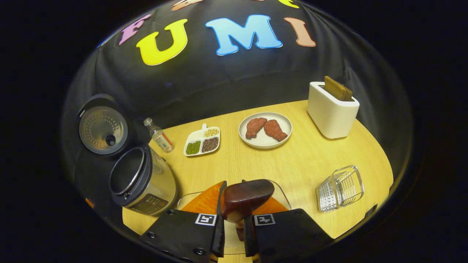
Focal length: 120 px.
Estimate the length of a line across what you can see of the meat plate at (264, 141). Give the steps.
True span ≈ 19.5 cm
Opposite edges: (238, 130), (291, 130)
Span in pixels = 291 − 238 = 53 px
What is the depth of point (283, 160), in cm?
30.8
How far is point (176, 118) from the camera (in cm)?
64.5
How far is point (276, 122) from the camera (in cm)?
42.3
